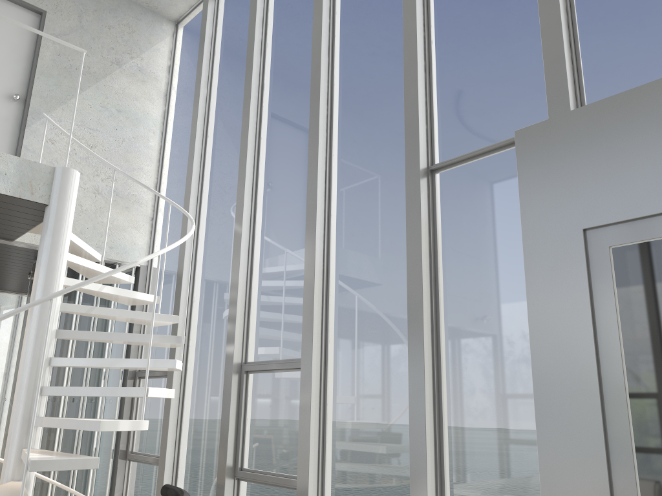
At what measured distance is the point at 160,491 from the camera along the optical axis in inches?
189

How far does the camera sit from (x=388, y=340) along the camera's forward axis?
3.46m

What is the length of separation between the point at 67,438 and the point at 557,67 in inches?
203

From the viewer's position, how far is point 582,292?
8.35ft

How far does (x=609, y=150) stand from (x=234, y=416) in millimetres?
3142

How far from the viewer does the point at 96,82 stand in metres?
6.01

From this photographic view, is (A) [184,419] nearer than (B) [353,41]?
No

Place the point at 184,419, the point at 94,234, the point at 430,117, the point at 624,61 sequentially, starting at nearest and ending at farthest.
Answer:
the point at 624,61 < the point at 430,117 < the point at 184,419 < the point at 94,234

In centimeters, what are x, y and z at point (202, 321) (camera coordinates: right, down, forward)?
(-114, 65, 507)

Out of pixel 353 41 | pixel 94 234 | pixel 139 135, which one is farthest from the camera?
pixel 139 135

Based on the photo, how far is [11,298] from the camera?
758 centimetres

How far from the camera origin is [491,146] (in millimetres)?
3156

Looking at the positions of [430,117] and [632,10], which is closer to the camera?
[632,10]

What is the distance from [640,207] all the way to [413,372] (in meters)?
1.40

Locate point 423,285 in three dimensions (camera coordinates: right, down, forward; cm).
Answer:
(52, 21, 322)

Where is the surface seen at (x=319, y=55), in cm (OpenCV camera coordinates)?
(-9, -148, 438)

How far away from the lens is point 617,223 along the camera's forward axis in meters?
2.51

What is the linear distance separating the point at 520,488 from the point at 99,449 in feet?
14.4

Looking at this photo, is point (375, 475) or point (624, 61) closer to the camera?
point (624, 61)

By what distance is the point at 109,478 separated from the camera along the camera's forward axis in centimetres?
541

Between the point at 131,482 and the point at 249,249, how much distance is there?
2619 millimetres

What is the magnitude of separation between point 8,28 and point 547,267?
5.50m

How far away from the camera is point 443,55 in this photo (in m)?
3.60
